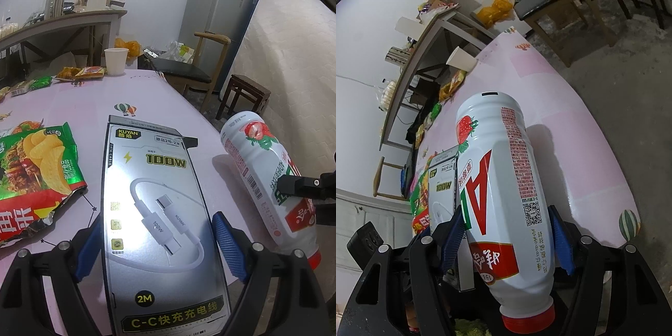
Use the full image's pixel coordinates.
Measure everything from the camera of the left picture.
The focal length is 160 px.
### How far is the spot at pixel [143, 79] from me, looking through this camera?
around 16.1 inches

### How far back from the lens is the chair at pixel [184, 70]?
around 32.4 inches

### Determine whether the white paper cup at pixel [115, 61] or the dark stool at pixel [246, 93] is closer to the camera.
the white paper cup

